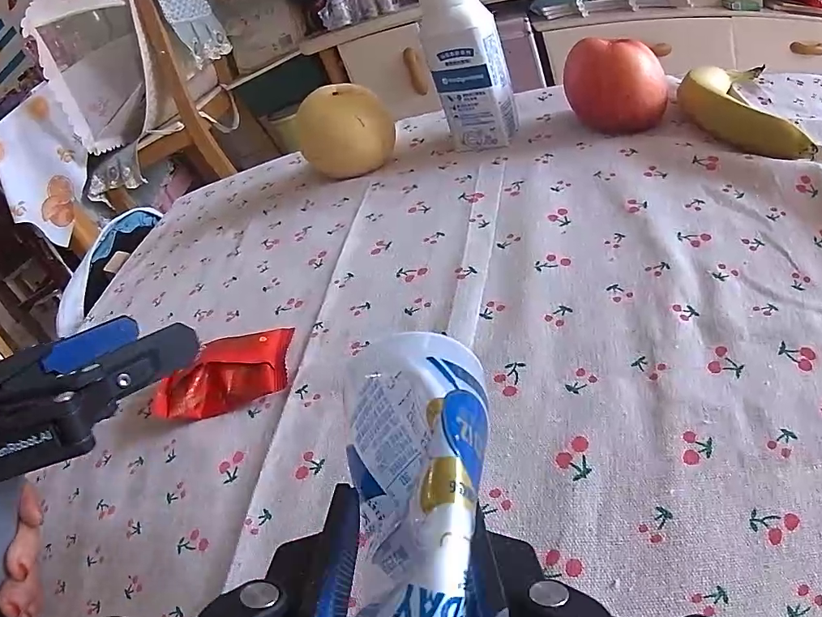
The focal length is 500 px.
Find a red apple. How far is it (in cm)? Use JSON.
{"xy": [617, 88], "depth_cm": 27.6}
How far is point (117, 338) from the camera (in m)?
0.25
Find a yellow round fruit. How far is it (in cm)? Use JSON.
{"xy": [342, 121], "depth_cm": 33.9}
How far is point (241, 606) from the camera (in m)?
0.07
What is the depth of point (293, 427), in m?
0.23
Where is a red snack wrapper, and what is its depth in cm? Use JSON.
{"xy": [234, 370], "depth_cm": 24.6}
